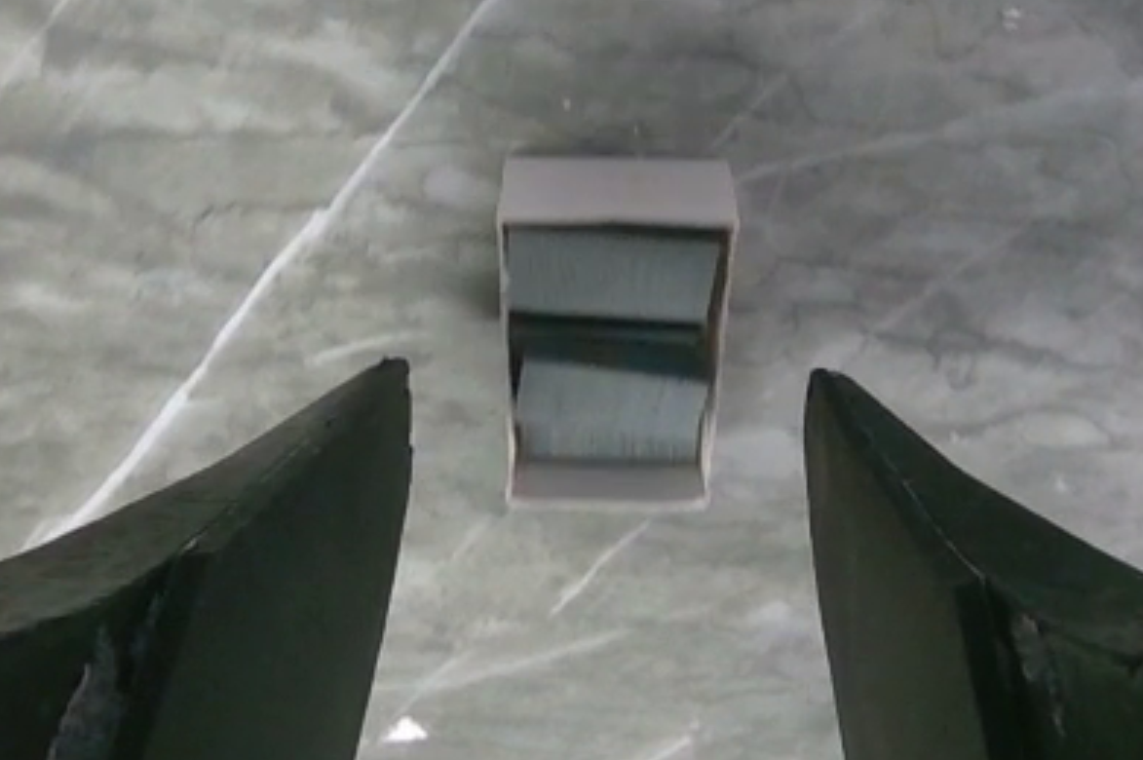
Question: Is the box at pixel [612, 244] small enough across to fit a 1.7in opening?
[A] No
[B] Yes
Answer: [B]

